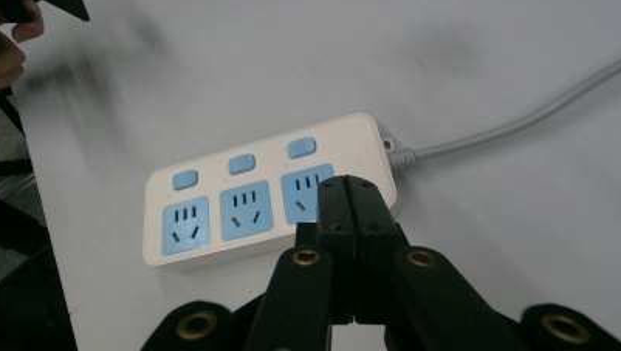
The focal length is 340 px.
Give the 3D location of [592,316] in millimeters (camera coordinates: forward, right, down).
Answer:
(173, 145, 73)

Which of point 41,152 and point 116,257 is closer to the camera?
point 116,257

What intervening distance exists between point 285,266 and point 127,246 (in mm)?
237

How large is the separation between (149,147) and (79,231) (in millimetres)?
88

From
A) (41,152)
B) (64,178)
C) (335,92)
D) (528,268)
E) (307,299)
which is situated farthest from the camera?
(41,152)

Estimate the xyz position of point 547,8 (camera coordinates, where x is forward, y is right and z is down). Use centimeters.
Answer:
(25.2, 17.8, -12.6)

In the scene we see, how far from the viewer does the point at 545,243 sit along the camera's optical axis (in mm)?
191

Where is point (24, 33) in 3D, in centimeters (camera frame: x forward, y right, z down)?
(30.3, -25.9, -12.9)

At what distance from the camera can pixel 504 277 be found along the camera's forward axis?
189mm

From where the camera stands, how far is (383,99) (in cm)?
25.6

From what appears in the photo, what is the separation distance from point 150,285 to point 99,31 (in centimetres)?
31.2

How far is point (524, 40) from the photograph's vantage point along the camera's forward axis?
0.25m

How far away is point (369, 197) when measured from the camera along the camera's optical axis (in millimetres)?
93

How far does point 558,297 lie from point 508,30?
19.1 centimetres

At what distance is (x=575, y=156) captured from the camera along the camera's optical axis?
0.21 m

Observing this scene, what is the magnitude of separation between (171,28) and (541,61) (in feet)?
1.11

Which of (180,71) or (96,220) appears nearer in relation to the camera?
(96,220)

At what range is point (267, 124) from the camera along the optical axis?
27.2 cm

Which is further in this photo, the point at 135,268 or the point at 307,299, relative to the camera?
the point at 135,268

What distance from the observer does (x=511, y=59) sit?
0.24 m

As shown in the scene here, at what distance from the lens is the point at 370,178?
20.2cm

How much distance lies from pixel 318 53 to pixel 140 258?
219 mm

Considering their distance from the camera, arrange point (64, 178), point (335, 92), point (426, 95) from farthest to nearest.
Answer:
point (64, 178) > point (335, 92) > point (426, 95)
